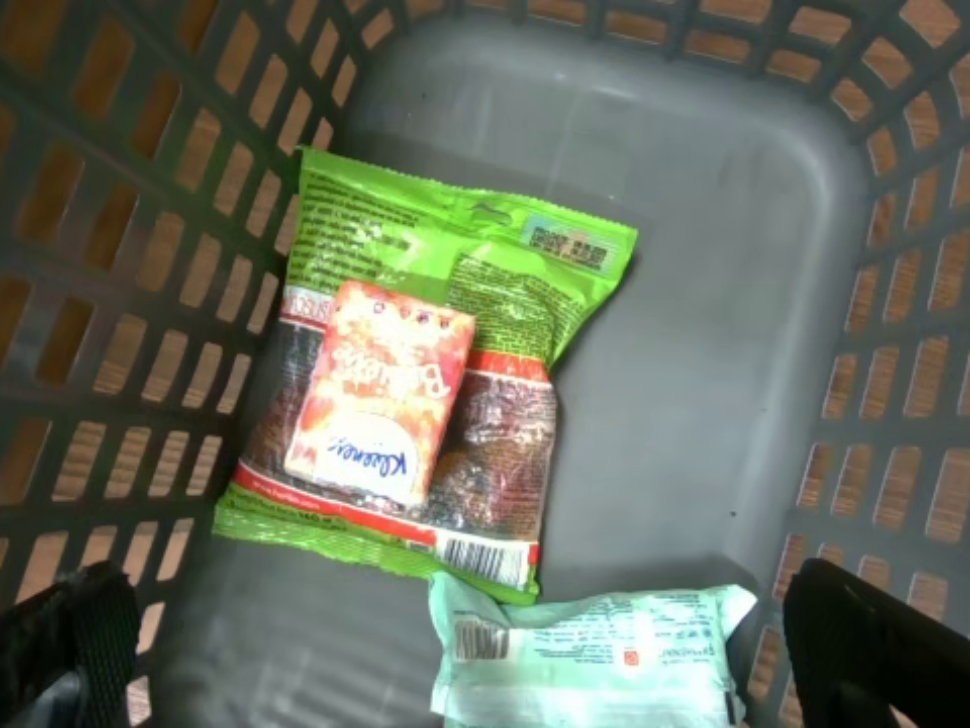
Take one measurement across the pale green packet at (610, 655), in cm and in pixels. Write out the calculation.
True span ~ 10.4 cm
Opposite edges: (443, 650), (726, 660)
Span in pixels = sqrt((726 - 443)**2 + (660 - 650)**2) = 283 px
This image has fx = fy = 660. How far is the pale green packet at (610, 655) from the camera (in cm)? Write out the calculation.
Distance from the camera = focal length * true span / span in pixels = 660 * 10.4 / 283 = 24.3 cm
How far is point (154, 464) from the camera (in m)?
0.240
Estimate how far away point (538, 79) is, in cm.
30.6
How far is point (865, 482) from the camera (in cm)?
21.8
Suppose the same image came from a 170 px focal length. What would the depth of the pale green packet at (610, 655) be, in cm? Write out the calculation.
Distance from the camera = focal length * true span / span in pixels = 170 * 10.4 / 283 = 6.2 cm
